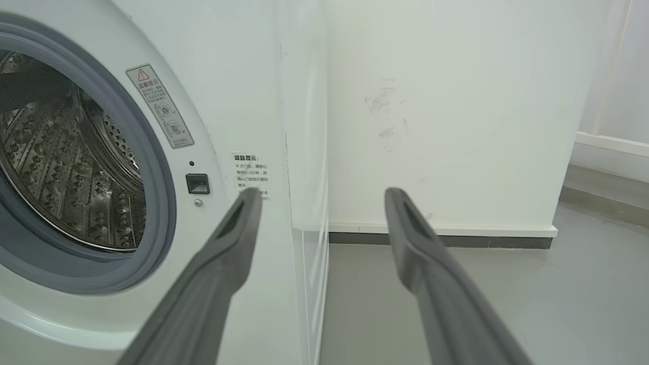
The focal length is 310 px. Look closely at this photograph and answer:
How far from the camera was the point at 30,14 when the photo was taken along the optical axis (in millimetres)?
266

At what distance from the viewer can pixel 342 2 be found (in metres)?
0.776

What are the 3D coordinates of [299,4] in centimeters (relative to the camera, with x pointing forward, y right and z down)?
(31.6, -2.6, -18.2)

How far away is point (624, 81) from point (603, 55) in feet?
0.433

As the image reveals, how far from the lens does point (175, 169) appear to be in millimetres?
319

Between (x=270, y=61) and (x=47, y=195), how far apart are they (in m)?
0.611

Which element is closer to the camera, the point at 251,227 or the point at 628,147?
the point at 251,227

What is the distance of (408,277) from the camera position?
3.55 inches

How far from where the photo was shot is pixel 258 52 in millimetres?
247

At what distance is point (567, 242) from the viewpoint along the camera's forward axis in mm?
1010

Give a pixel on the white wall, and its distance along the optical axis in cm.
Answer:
(453, 81), 82.1 cm

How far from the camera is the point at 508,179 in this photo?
90.3cm

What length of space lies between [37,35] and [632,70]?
1.728m

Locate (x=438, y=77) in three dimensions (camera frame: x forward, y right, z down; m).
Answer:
(0.821, 0.296, -0.275)

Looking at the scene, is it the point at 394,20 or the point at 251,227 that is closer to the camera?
the point at 251,227

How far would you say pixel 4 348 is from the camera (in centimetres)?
45.6

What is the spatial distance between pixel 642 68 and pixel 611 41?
15.1 centimetres

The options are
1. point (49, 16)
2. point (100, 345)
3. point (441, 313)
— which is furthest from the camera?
point (100, 345)
